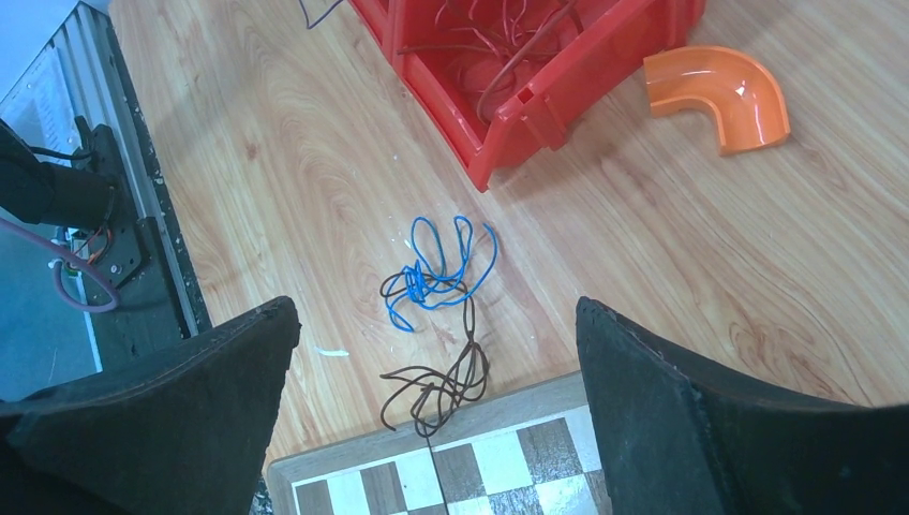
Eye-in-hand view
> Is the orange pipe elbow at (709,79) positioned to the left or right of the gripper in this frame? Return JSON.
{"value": "right"}
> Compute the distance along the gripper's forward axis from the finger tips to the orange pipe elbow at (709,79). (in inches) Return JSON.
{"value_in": 6.3}
